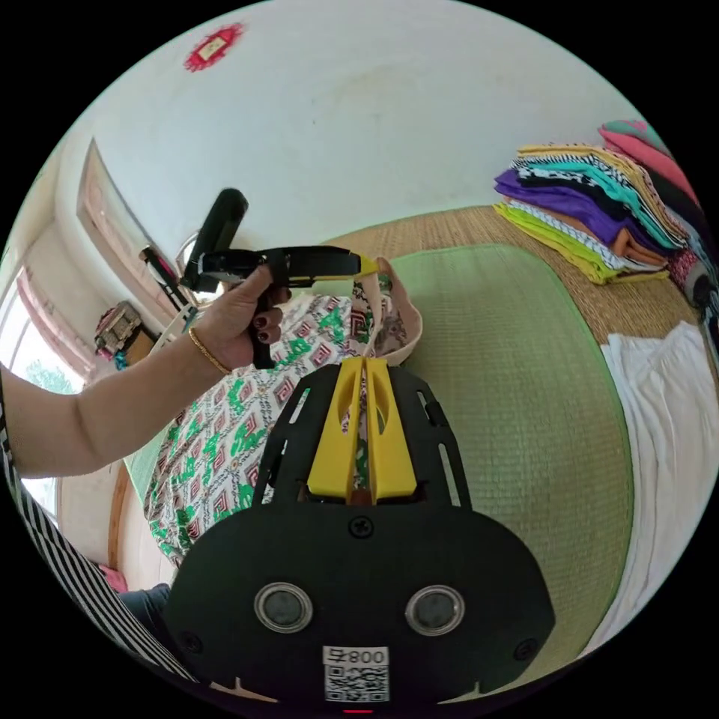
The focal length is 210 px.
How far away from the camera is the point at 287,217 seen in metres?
0.601

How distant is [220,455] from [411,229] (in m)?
0.648

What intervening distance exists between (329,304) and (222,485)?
356 millimetres

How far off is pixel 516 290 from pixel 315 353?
321mm

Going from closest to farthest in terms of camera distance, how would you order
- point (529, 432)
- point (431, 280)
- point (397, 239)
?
point (529, 432)
point (431, 280)
point (397, 239)

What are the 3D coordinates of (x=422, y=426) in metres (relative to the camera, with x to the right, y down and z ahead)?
(0.024, 0.024, 0.078)

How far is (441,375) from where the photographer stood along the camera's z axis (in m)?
0.219

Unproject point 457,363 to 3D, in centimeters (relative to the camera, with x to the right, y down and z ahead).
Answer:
(10.7, -0.2, 21.9)

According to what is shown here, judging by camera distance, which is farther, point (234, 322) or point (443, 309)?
point (443, 309)

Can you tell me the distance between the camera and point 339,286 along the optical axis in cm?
42.4

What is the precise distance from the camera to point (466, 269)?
308 millimetres

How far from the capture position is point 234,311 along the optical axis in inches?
6.17

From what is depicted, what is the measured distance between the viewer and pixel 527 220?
0.994 feet

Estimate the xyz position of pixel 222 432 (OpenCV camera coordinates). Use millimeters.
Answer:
(-243, 117, 307)

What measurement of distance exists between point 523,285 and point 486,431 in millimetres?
233

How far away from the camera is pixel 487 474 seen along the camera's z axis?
0.145 meters

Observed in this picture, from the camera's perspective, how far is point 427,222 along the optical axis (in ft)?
1.561

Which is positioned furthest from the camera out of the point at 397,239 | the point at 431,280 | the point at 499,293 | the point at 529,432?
the point at 397,239

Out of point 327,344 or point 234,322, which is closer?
point 234,322

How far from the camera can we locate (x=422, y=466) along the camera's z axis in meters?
0.065

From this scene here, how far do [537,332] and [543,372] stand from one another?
2.29 inches

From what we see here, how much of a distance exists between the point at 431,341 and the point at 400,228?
432 mm

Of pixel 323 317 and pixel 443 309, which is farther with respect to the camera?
pixel 323 317
